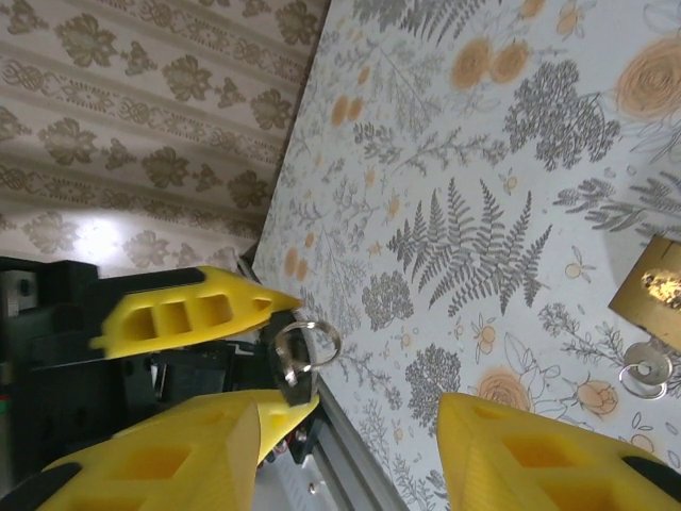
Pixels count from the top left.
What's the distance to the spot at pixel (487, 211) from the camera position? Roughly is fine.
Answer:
28 cm
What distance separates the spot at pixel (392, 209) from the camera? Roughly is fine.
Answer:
38 cm
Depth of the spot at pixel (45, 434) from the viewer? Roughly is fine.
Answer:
12 cm
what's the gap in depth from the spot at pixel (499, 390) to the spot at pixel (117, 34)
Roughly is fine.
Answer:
32 cm
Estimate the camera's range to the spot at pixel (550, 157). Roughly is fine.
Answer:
25 cm
